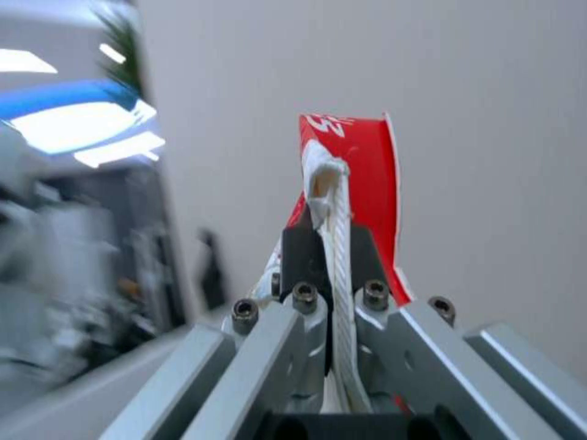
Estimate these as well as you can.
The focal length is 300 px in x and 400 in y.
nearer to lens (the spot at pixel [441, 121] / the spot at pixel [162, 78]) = spot at pixel [441, 121]
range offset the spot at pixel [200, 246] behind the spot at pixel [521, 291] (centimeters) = 107.3
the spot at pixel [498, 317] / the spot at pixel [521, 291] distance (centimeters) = 5.7
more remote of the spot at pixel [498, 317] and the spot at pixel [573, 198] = spot at pixel [498, 317]
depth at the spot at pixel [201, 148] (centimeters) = 136.2
